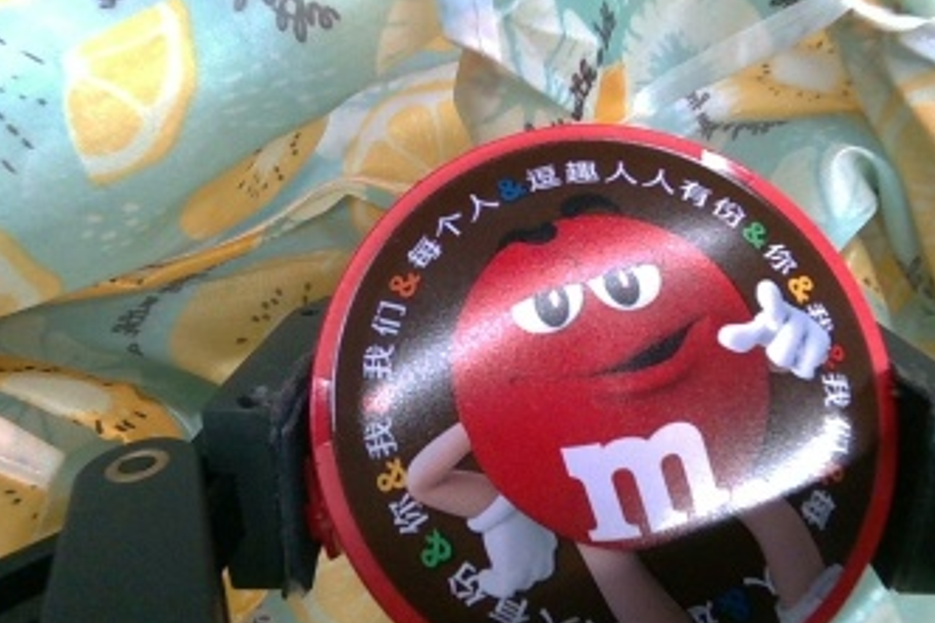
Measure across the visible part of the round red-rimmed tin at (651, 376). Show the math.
Physical size ≈ 6.7 cm
Opposite edges: (314, 376), (888, 376)
Size in pixels = 888 - 314 = 574 px
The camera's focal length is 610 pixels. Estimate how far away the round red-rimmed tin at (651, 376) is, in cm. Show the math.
Depth = focal length · physical size / size in pixels = 610 · 6.7 / 574 = 7.1 cm
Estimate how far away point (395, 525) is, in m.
0.07
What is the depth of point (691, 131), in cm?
15.9
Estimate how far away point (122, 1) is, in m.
0.10
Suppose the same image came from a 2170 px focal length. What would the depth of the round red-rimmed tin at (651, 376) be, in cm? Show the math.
Depth = focal length · physical size / size in pixels = 2170 · 6.7 / 574 = 25.3 cm
